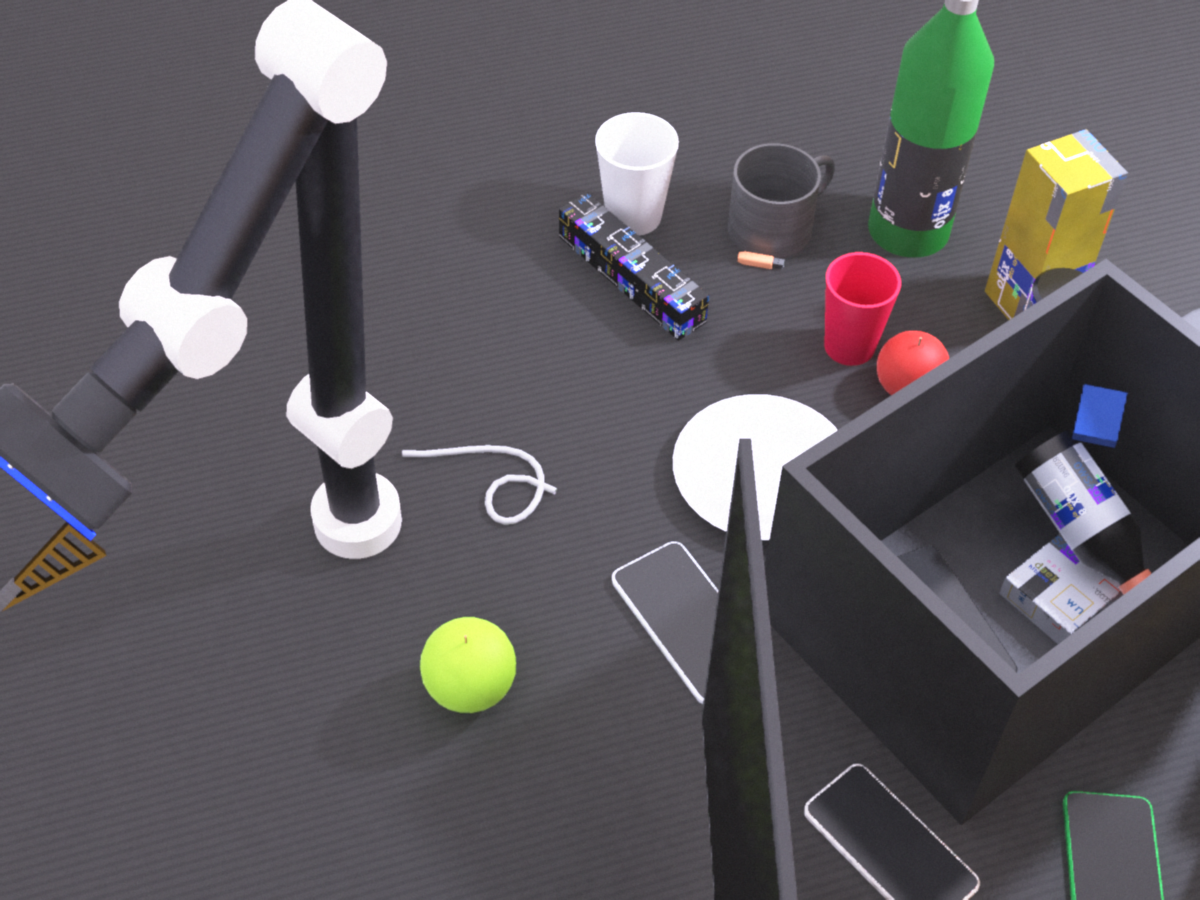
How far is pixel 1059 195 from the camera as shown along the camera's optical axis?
156.2cm

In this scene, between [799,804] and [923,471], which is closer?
[799,804]

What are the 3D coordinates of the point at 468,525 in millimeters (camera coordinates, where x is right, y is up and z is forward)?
(-123, -70, 1555)

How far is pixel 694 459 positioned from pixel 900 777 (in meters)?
0.364

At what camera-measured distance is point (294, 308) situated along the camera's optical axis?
5.625 feet

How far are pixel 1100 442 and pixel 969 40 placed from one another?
0.403 metres

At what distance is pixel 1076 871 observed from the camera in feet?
4.430

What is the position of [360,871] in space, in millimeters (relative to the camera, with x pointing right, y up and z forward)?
(-194, -341, 1349)

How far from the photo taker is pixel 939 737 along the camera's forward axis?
1.337 metres

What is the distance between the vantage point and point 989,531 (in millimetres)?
1557

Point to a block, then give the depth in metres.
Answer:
(1099, 416), 1.460 metres

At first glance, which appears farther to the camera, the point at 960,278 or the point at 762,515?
the point at 960,278

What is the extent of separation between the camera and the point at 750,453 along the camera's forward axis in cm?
104.6

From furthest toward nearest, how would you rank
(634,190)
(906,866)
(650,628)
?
(634,190)
(650,628)
(906,866)

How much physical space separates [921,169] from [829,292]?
0.573 feet

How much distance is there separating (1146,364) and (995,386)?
0.448 ft

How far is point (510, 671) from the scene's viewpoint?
140.7cm

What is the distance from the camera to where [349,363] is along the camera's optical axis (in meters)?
1.346
